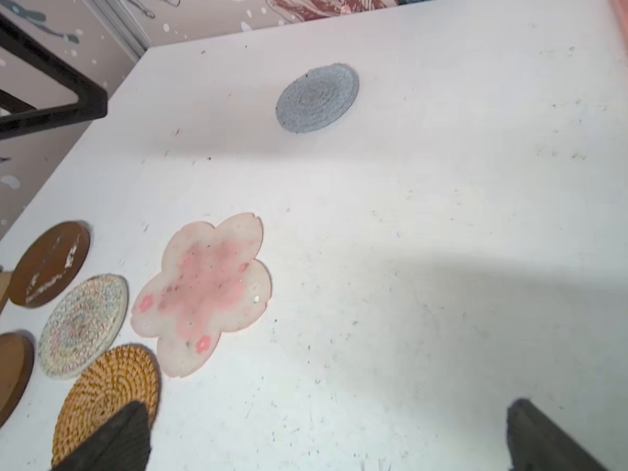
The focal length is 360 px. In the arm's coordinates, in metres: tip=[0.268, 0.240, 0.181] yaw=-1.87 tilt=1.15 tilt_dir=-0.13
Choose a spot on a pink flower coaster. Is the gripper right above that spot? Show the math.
Pink flower coaster: pixel (205, 293)
Spot straight below the gripper: (424, 465)
Offset right in the picture ≈ -0.183 m
Offset up in the picture ≈ 0.136 m
Picture right, in the arm's axes = (cos(yaw), sin(yaw)) = (cos(-1.87), sin(-1.87)) = (-0.295, -0.956)
Picture up, in the arm's axes = (-sin(yaw), cos(yaw)) = (0.956, -0.295)
Move = offset right × picture right + offset up × picture up = -0.183 × (-0.295, -0.956) + 0.136 × (0.956, -0.295) = (0.184, 0.135) m
Goal = tip + move = (0.268, 0.240) + (0.184, 0.135) = (0.452, 0.375) m
Distance to move = √(0.184² + 0.135²) = 0.228 m
Lined up (within 0.02 m)? 0.228 ≥ 0.02, so no
